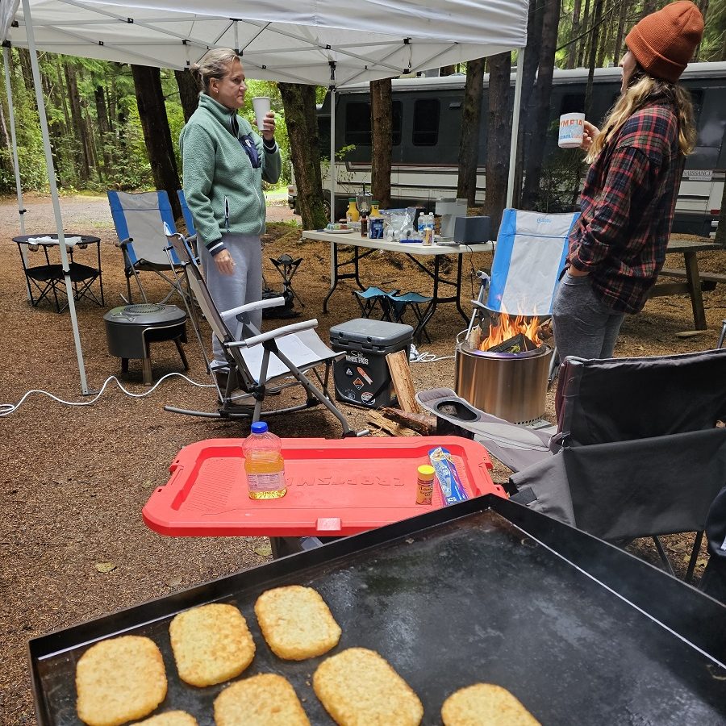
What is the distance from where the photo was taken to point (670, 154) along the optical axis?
2.03 m

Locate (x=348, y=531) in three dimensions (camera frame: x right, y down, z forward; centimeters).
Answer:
(-4, 45, 151)

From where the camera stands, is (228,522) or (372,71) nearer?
(228,522)

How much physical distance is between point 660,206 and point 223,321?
221cm

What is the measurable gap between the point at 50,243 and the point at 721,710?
20.4 ft

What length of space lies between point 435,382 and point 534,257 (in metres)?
1.18

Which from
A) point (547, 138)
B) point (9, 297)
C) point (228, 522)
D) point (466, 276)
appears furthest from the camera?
point (547, 138)

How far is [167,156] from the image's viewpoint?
922 cm

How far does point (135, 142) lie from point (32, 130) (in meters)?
3.66

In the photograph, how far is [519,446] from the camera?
2098mm

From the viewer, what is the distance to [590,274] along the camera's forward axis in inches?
89.1

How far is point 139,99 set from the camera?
346 inches

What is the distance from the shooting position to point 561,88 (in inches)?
359

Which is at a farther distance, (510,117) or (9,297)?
(510,117)

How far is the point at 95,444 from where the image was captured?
327 cm

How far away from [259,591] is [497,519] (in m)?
0.56

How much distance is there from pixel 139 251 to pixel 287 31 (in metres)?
2.68

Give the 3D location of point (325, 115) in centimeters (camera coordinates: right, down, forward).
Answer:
(-78, -511, 1175)

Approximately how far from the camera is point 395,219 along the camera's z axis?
528 centimetres

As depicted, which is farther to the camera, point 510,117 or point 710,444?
point 510,117

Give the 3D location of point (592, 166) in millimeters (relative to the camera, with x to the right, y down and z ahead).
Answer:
(881, -754, 2182)

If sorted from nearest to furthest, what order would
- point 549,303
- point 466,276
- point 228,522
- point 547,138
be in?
point 228,522 → point 549,303 → point 466,276 → point 547,138

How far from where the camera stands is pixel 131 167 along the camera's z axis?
22.8 meters
